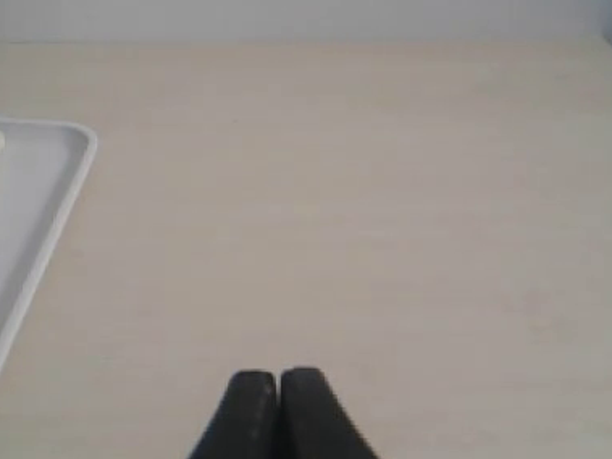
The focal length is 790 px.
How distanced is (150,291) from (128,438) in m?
0.09

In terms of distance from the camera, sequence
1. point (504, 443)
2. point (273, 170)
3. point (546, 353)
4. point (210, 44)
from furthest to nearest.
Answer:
1. point (210, 44)
2. point (273, 170)
3. point (546, 353)
4. point (504, 443)

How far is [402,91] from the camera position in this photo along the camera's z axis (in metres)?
0.62

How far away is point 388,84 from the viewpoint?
0.64m

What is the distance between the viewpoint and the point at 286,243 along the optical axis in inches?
17.69

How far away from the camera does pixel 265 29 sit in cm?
67.8

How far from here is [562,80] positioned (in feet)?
2.19

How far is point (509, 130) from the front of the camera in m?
0.58

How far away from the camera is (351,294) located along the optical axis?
0.42 m

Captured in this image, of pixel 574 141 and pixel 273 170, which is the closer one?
pixel 273 170

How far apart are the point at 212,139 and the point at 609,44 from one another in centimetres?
40.5

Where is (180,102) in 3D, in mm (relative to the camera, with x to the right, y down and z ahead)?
(-93, -94, 583)

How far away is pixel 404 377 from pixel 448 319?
0.166 ft

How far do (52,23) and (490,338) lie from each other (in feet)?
1.48

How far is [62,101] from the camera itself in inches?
22.58

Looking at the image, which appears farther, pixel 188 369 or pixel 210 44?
pixel 210 44

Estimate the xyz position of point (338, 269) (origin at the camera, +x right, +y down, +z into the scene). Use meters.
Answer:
(0.017, 0.021, 0.434)

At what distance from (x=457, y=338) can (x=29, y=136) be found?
308 mm

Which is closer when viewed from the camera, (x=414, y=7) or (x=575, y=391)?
(x=575, y=391)

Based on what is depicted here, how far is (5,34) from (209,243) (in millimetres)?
330

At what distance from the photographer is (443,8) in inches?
27.13

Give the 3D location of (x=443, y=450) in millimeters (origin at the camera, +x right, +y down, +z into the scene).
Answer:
(57, 92, 340)

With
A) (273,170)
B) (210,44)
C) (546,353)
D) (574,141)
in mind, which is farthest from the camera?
(210,44)
